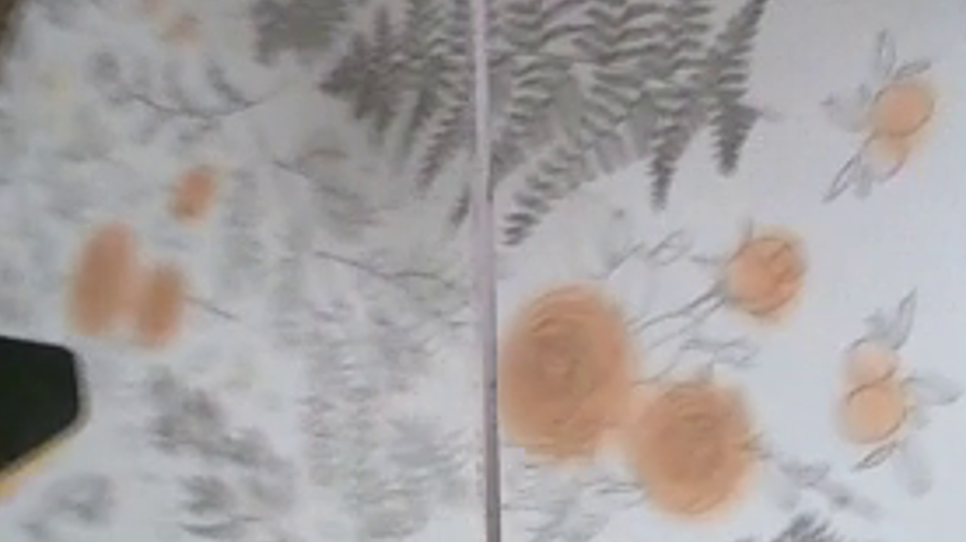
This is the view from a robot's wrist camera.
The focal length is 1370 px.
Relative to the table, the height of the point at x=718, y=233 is 0.000 meters.
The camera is 0.243 meters above the table.
